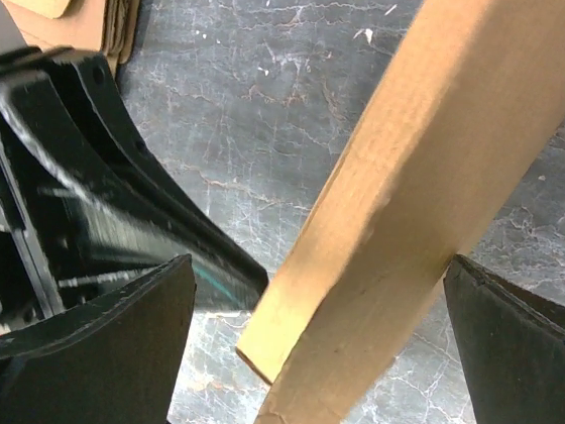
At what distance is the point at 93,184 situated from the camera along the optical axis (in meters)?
0.158

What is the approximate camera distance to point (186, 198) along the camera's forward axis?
190 millimetres

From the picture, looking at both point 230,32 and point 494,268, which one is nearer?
point 494,268

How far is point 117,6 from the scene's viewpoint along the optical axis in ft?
1.068

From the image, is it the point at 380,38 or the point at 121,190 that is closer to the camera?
the point at 121,190

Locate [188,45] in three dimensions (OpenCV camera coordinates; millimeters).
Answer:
(-67, -119, 321)

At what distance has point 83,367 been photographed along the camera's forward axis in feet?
0.275

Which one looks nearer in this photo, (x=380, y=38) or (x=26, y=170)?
(x=26, y=170)

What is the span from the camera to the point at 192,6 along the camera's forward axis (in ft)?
1.034

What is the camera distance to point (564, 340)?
7.2cm

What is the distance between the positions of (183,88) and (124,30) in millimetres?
67

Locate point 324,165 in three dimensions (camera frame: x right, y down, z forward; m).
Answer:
(0.026, -0.029, 0.267)

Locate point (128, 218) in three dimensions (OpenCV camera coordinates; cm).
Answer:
(-5.5, 0.2, 16.4)

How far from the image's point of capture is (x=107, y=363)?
0.303ft

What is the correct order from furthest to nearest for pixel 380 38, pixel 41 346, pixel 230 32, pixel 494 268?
1. pixel 230 32
2. pixel 380 38
3. pixel 494 268
4. pixel 41 346

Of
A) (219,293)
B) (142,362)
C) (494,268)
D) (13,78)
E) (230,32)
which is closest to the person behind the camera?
(142,362)

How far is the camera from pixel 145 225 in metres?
0.168

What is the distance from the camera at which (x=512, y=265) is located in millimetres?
212

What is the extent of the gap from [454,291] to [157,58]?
0.946 ft

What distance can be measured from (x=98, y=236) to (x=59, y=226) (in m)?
0.014

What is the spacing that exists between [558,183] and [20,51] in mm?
236

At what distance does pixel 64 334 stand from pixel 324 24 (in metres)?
0.230

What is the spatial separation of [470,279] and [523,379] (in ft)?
0.117
